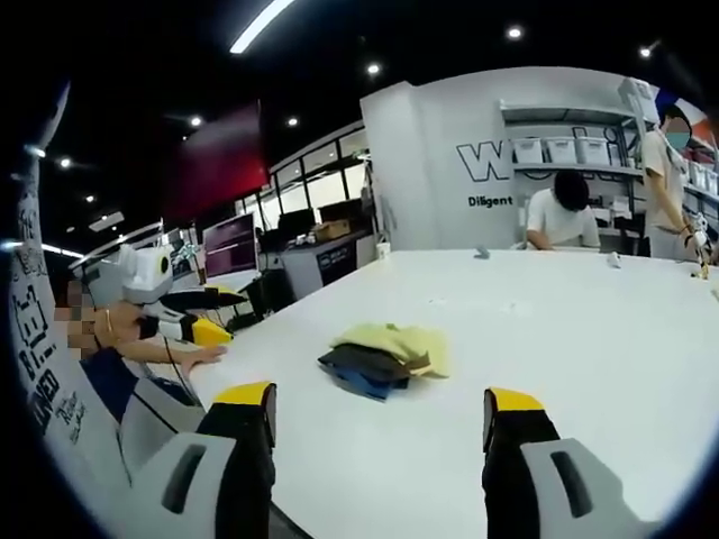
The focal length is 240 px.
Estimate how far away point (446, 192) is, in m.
2.609
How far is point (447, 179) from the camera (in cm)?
253.8
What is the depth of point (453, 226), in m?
2.718
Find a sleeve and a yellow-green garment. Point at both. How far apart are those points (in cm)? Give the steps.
Sleeve: at (535, 212), depth ≈ 110.3 cm
Yellow-green garment: at (416, 347), depth ≈ 38.5 cm
Gap in the image plane ≈ 100.9 cm
Depth gap = 110.3 - 38.5 = 71.8 cm
Total distance = √(gap in the image plane² + depth gap²) = √(100.9² + 71.8²) = 123.8 cm
